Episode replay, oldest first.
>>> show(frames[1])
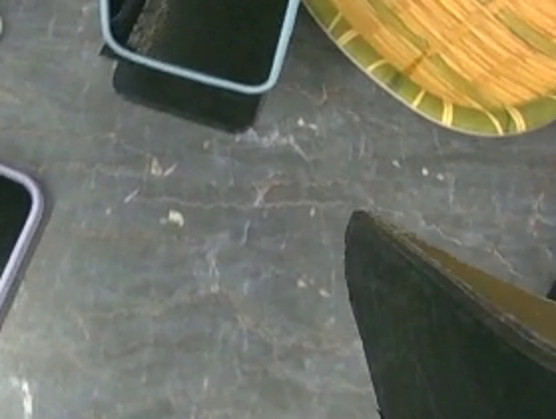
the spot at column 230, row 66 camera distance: 0.315 metres.
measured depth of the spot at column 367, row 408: 0.360 metres.
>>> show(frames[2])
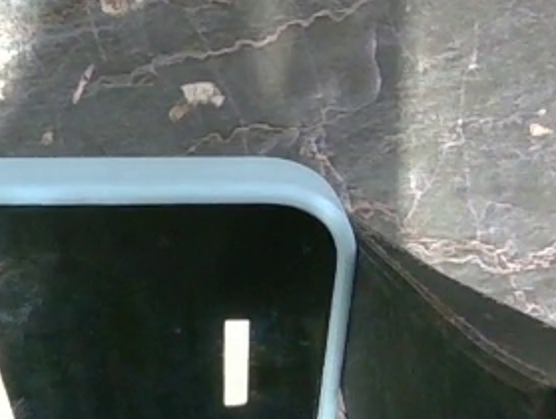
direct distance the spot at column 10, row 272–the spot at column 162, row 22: 0.054 metres.
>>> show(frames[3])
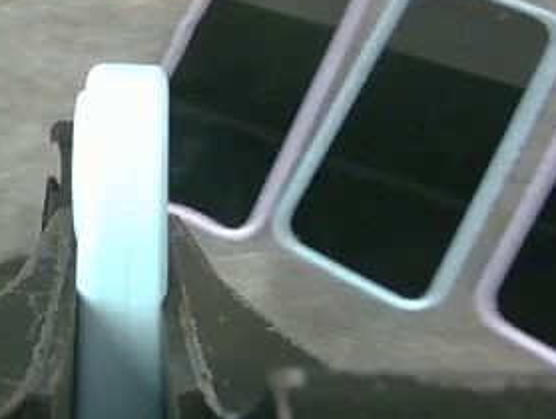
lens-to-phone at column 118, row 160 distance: 0.114 metres.
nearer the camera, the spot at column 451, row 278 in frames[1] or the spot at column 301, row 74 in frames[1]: The spot at column 451, row 278 in frames[1].
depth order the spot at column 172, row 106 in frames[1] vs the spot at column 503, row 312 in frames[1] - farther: The spot at column 172, row 106 in frames[1].
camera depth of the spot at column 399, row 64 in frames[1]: 0.357 metres.
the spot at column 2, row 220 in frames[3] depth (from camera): 0.372 metres.
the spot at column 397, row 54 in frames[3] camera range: 0.370 metres.
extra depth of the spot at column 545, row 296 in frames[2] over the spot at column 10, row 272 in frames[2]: 0.044 metres.
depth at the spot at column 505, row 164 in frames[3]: 0.356 metres.
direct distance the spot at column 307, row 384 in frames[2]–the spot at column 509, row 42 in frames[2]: 0.072 metres.
